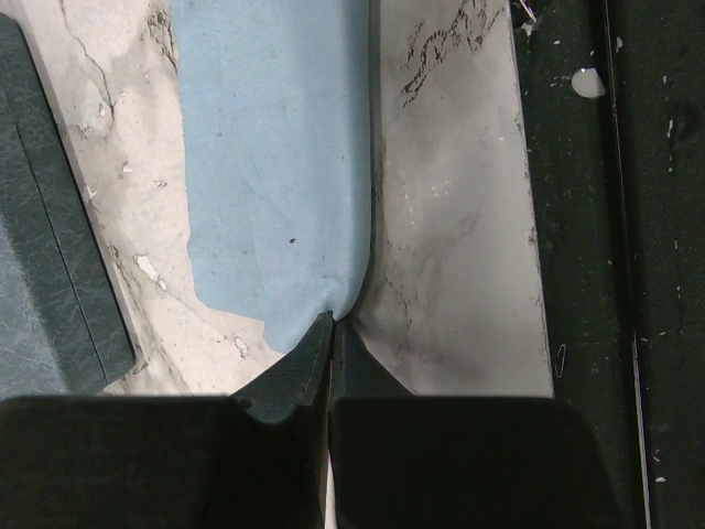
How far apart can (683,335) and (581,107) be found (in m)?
0.068

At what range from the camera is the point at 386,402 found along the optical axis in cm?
3.3

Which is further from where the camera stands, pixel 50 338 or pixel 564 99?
pixel 50 338

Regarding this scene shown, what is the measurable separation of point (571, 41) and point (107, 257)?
7.61 inches

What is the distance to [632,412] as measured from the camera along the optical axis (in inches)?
5.01

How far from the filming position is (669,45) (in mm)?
102

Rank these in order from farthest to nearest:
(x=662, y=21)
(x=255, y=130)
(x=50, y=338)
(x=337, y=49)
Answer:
(x=50, y=338), (x=255, y=130), (x=337, y=49), (x=662, y=21)

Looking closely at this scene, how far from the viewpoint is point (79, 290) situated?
7.10 inches

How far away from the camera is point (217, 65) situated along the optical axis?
145mm

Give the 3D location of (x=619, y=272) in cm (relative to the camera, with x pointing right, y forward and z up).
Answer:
(7.3, 11.9, -0.1)

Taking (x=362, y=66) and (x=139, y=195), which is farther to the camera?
(x=139, y=195)

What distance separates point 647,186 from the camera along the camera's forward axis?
0.364 ft

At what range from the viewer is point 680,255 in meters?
0.112

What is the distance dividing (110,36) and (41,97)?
45mm

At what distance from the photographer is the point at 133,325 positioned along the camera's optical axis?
19.7cm

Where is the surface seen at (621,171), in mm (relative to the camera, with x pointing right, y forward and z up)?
(70, 113, 26)

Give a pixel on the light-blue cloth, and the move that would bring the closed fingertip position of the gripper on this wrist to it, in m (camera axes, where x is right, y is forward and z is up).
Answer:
[275,166], offset (-0.020, -0.004, 0.053)

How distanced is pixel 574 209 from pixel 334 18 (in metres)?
0.087
